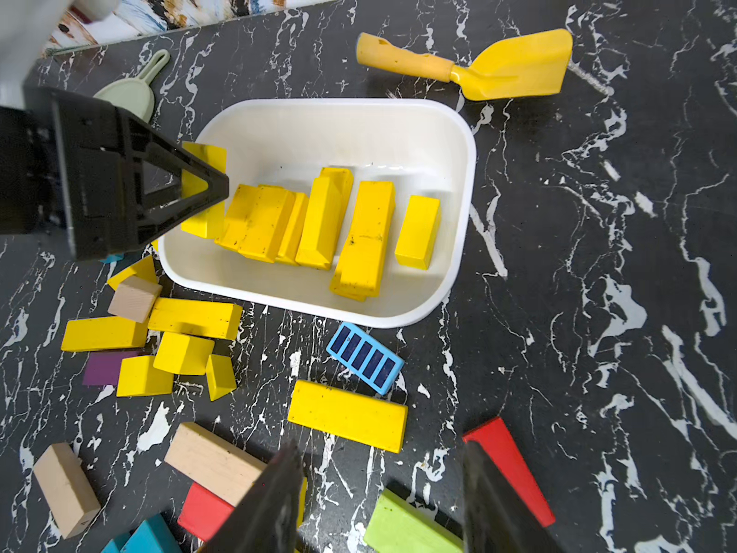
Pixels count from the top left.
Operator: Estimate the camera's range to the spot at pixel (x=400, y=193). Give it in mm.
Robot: Approximately 287 mm
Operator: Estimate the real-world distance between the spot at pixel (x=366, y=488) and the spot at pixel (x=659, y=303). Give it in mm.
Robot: Approximately 244 mm
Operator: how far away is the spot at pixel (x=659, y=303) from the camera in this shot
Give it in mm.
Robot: Approximately 210 mm
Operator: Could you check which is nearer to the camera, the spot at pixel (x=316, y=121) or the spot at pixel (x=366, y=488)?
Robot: The spot at pixel (x=366, y=488)
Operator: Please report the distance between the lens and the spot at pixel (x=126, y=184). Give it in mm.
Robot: Approximately 159 mm
